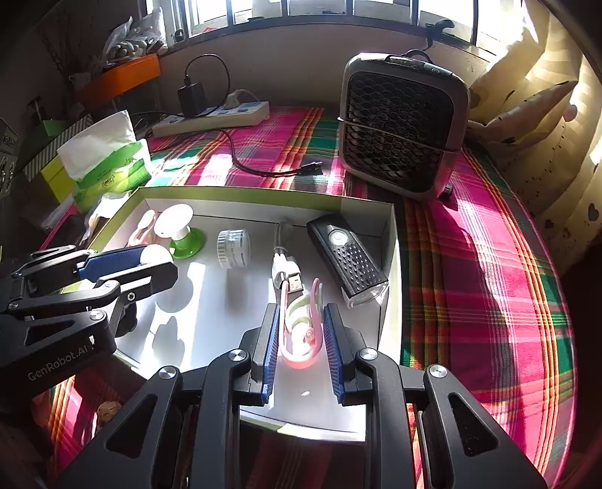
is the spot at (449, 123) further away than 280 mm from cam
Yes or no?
No
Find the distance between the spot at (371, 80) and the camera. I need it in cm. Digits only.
14.5
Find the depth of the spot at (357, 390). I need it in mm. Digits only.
66
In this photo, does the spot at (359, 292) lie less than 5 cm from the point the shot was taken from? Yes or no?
No
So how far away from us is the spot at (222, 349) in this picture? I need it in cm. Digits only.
12.9
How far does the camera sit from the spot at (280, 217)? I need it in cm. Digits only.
18.5
